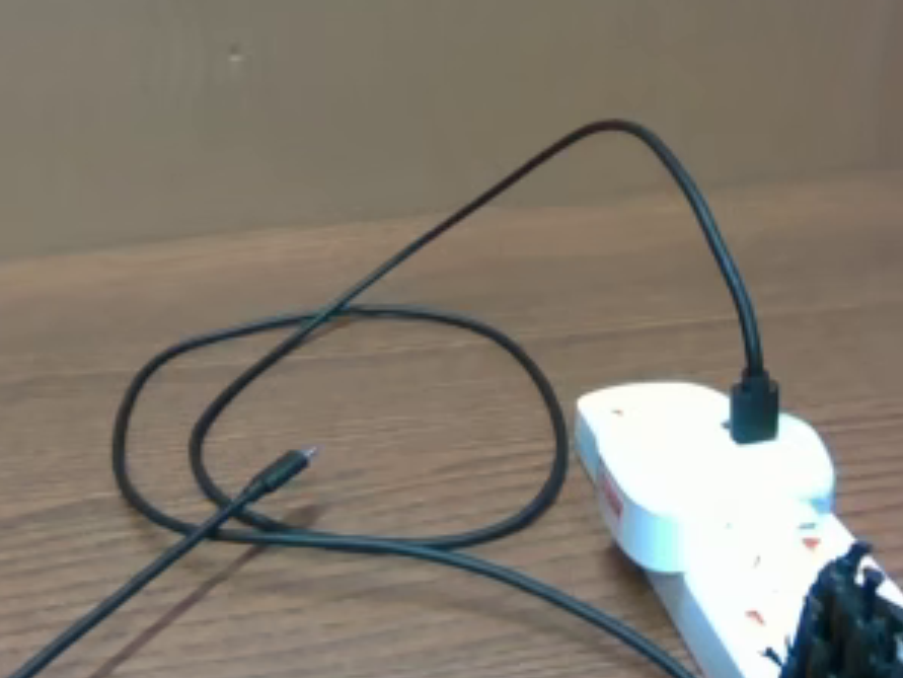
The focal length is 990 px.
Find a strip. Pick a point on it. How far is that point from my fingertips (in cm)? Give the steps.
Where the fingertips would meet: pixel (315, 626), depth ≈ 9.5 cm
Strip: pixel (725, 494), depth ≈ 29.6 cm
Ahead = object depth - fingertip depth = 29.6 - 9.5 = 20.1 cm
Right of the fingertips ≈ 12.3 cm
Down from the fingertips ≈ 3.5 cm
Total distance = √(ahead² + right² + down²) = √(20.1² + 12.3² + 3.5²) = 23.8 cm
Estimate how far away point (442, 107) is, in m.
0.610
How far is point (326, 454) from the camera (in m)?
0.415
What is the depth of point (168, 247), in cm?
62.1
